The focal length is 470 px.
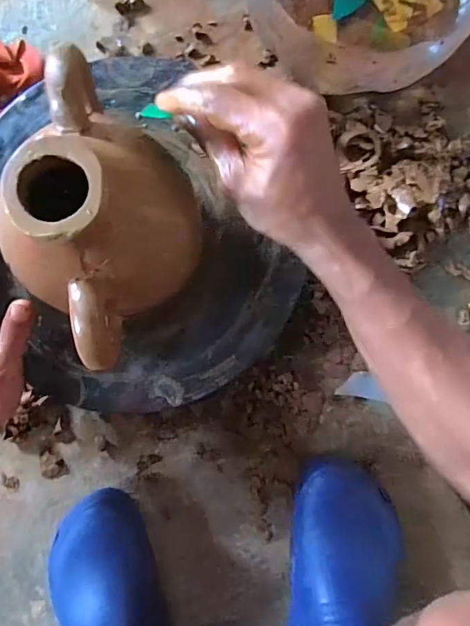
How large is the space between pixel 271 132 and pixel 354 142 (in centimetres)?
28.2

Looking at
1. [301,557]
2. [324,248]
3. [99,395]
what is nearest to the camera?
[324,248]

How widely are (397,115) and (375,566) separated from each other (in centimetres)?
46.9

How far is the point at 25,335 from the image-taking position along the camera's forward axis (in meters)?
0.374

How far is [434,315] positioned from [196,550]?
1.285ft

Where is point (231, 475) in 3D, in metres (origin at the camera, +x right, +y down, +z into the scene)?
(-0.006, 0.177, 0.544)

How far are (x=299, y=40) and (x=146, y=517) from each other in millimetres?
524

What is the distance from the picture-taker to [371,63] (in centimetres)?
42.2

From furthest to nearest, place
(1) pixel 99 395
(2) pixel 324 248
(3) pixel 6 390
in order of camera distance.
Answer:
1. (1) pixel 99 395
2. (3) pixel 6 390
3. (2) pixel 324 248

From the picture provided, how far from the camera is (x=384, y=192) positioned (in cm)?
50.0

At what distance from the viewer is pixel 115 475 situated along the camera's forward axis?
53.9 cm

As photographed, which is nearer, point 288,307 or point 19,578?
point 288,307

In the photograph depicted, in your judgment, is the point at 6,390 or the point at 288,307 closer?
the point at 6,390

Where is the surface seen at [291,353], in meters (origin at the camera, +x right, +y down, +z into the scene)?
(0.060, 0.043, 0.534)

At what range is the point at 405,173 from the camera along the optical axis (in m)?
0.511

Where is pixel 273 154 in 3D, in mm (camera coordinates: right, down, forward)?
(22, -94, 270)

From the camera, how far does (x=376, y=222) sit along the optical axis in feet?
1.692

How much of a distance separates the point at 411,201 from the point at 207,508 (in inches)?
15.81

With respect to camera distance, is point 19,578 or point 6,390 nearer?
point 6,390

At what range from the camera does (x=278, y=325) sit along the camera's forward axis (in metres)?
0.459

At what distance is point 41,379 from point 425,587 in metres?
0.450

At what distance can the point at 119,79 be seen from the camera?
442mm

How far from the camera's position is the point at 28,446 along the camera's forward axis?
21.08 inches
